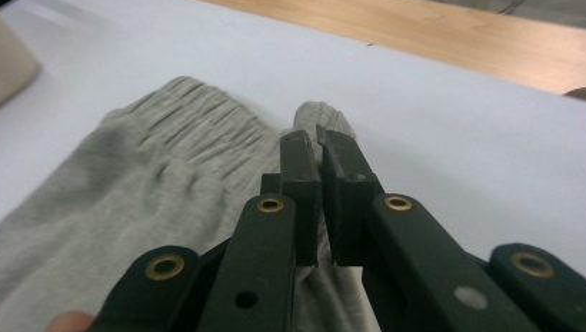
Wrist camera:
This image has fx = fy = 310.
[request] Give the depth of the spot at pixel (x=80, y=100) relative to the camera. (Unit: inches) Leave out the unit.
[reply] 9.6
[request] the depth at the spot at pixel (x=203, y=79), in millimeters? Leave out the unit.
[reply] 237
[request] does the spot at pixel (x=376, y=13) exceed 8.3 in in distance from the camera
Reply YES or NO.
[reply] YES
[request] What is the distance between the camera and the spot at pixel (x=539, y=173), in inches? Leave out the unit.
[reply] 6.3
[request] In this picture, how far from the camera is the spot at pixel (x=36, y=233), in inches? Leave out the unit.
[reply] 5.8
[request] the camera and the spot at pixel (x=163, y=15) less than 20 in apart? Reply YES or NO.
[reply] YES
